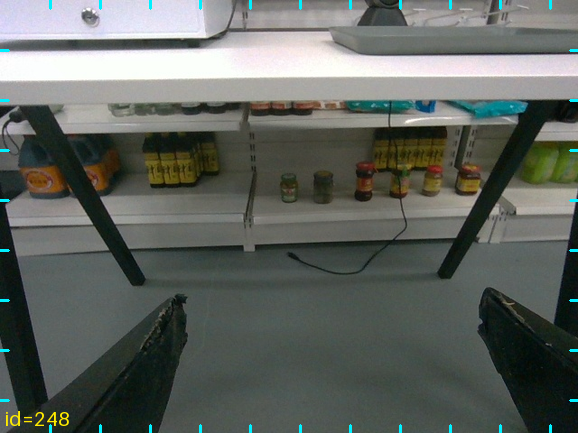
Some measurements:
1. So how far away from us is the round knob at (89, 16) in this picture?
0.49m
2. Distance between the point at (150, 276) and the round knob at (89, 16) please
0.91m
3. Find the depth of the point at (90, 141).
1.30m
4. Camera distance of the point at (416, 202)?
1.34m
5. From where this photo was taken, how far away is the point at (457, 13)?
1.34m
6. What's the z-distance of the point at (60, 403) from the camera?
0.07m
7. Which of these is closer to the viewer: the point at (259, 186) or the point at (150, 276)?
The point at (150, 276)
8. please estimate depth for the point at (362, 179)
1.30m
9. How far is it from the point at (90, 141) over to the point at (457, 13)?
1.42m
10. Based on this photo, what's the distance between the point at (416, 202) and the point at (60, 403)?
1.37m
